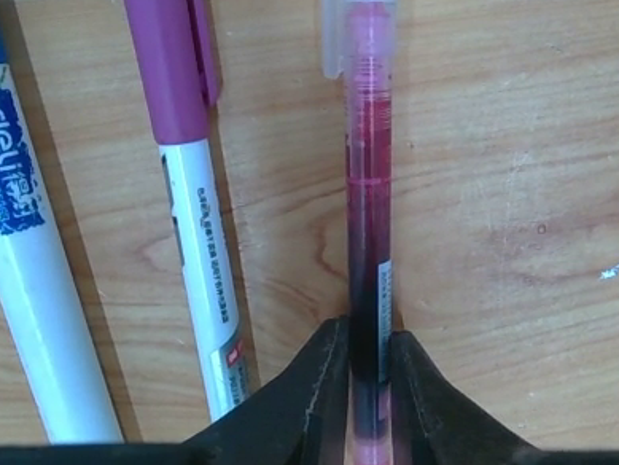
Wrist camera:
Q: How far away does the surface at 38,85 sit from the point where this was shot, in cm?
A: 13.6
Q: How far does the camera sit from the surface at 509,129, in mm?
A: 133
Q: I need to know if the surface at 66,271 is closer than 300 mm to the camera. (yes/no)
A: Yes.
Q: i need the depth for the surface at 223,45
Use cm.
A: 13.1
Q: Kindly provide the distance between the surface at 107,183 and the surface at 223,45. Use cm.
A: 4.0
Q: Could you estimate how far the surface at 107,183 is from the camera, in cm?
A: 14.2
